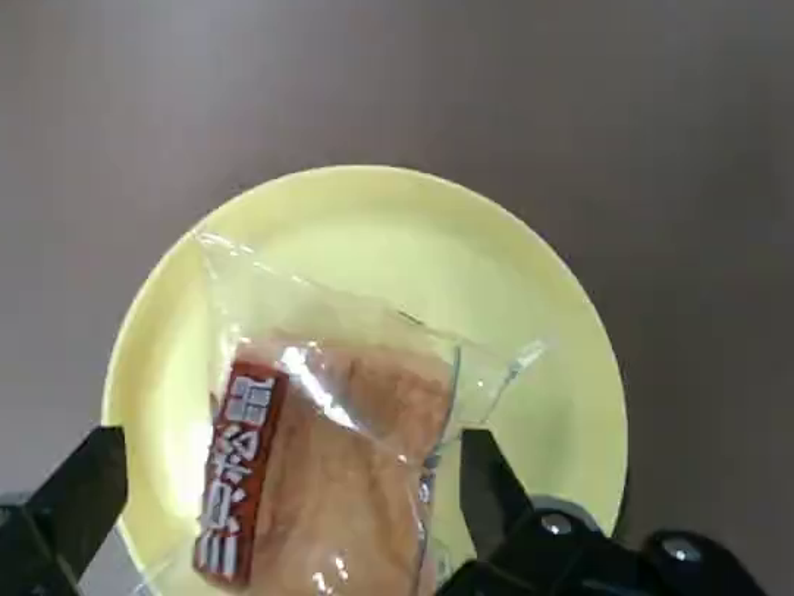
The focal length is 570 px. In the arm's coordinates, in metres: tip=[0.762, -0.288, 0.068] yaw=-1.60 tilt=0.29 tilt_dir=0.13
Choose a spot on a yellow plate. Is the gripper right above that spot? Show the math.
Yellow plate: pixel (404, 237)
Where the gripper would land: (296, 436)
Gap right in the picture ≈ 0.035 m
Gap up in the picture ≈ 0.067 m
Picture right, in the arm's axes = (cos(yaw), sin(yaw)) = (cos(-1.60), sin(-1.60)) = (-0.029, -1.000)
Picture up, in the arm's axes = (-sin(yaw), cos(yaw)) = (1.000, -0.029)
Move = gap right · picture right + gap up · picture up = 0.035 · (-0.029, -1.000) + 0.067 · (1.000, -0.029) = (0.066, -0.037) m
Target = tip + move = (0.762, -0.288) + (0.066, -0.037) = (0.828, -0.325) m
Distance to move = √(0.066² + (-0.037)²) = 0.076 m
Lined up (within 0.02 m)? 0.076 ≥ 0.02, so no
